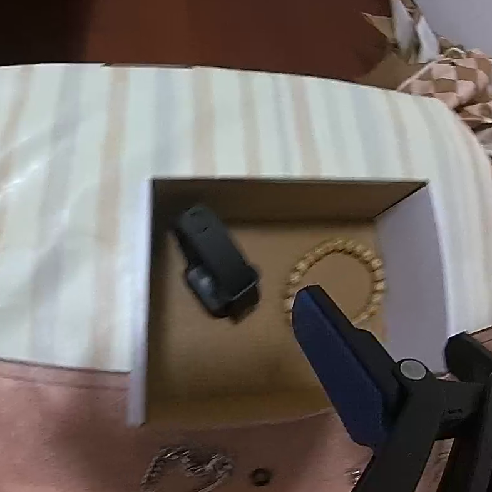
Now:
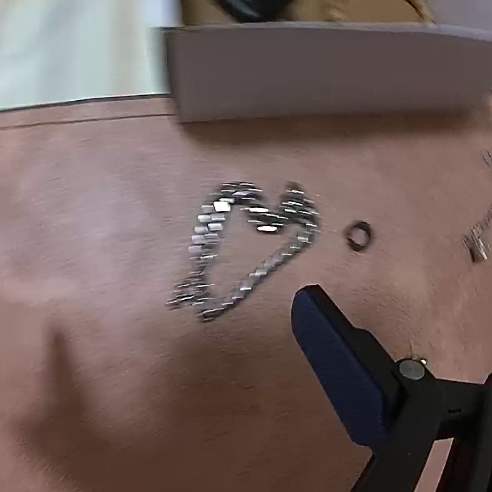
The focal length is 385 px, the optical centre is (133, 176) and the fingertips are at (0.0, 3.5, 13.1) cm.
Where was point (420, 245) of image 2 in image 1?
[307, 479]
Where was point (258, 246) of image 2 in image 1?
[188, 483]
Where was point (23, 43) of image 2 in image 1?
[13, 296]
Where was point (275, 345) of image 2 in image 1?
out of view
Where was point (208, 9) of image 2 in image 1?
[181, 292]
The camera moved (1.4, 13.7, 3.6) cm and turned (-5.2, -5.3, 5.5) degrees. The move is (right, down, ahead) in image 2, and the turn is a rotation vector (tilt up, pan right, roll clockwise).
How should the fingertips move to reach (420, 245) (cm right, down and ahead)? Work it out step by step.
Same point in image 1: (307, 479)
Lens distortion: too large to triangulate
Depth by eye: about 14.1 cm
Right of the camera: about 13.4 cm
Down from the camera: about 3.2 cm
From the fingertips = (right, down, depth) - fingertips = (13.4, 3.2, 14.1) - (0.0, 3.5, 13.1) = (13.4, -0.3, 1.0) cm
If I closed now, would that point be between the fingertips? no
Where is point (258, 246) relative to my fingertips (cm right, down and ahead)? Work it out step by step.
Same point in image 1: (188, 483)
Lens distortion: too large to triangulate
Depth by eye: about 15.4 cm
Right of the camera: about 5.2 cm
Down from the camera: about 3.0 cm
From the fingertips = (right, down, depth) - fingertips = (5.2, 3.0, 15.4) - (0.0, 3.5, 13.1) = (5.2, -0.5, 2.3) cm
If I closed now, would that point be between the fingertips? no
